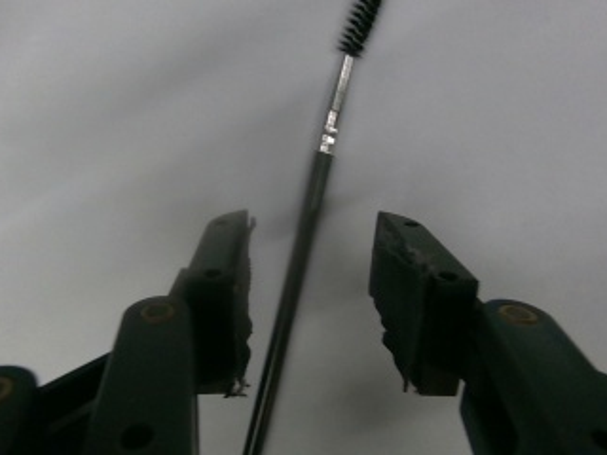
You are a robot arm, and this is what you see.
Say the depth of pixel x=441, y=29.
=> 12.3 cm
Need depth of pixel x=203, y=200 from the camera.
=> 13.4 cm
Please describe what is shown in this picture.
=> A slender brush with a dark handle and a spiral bristle tip lies on a pale surface between the two open jaws of a gripper.
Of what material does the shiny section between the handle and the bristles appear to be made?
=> Metal.
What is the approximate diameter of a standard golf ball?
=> About 4.3 centimetres.
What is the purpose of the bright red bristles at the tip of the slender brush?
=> The bristles are black, not red.
